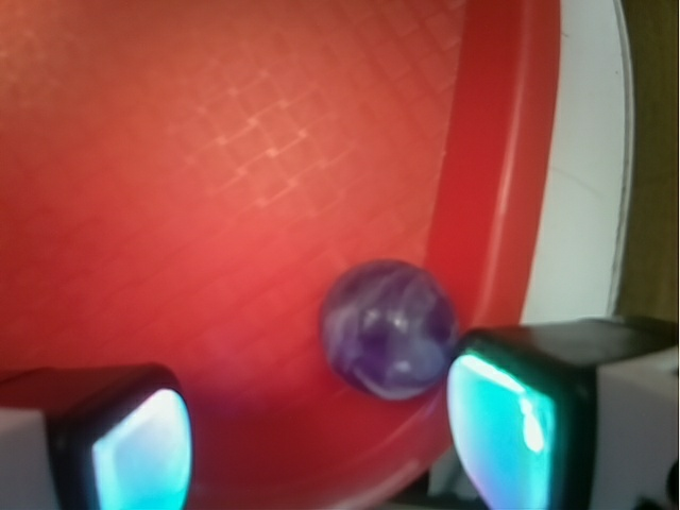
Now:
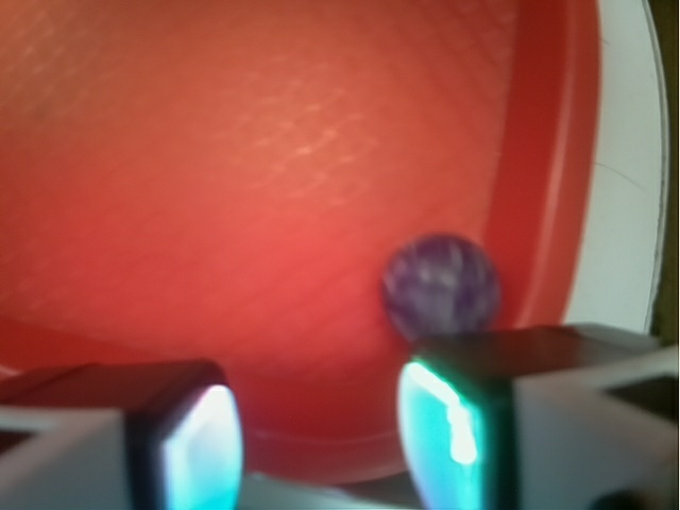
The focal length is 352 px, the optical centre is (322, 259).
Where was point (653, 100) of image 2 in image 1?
[617, 99]
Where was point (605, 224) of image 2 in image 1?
[557, 234]
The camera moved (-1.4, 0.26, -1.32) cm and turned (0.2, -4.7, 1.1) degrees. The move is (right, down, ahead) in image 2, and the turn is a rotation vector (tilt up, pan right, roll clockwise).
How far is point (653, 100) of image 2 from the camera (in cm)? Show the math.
Match in image 1: (617, 99)
Lens distortion: too large to triangulate
Depth by eye ~ 10.6 cm
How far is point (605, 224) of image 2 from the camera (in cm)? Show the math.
Match in image 1: (557, 234)
Lens distortion: too large to triangulate
Depth by eye ~ 10.4 cm
